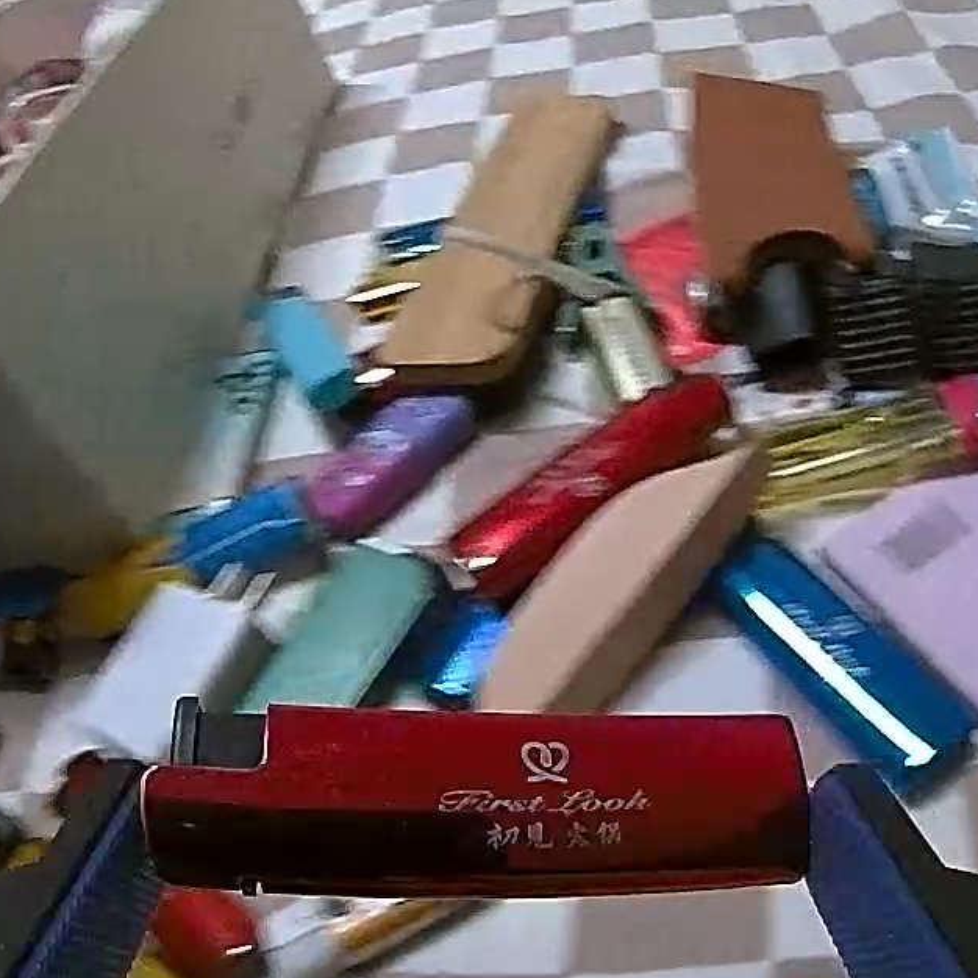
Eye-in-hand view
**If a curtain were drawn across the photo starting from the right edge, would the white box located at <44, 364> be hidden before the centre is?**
no

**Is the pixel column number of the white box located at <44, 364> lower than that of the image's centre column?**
yes

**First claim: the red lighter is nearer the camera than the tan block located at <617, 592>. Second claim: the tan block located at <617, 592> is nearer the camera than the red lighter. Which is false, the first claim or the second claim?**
the second claim

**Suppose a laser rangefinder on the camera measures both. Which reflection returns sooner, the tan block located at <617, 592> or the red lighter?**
the red lighter

